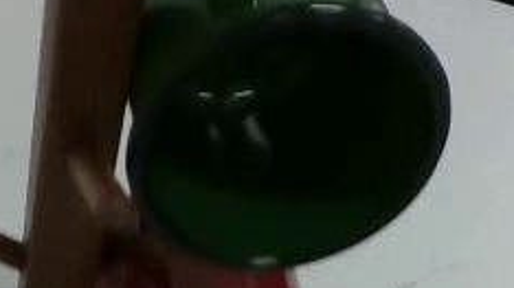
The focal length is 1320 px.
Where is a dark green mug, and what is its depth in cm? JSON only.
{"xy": [291, 108], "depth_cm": 41.8}
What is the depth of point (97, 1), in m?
0.350
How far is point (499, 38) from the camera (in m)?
0.796
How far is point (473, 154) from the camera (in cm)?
71.8
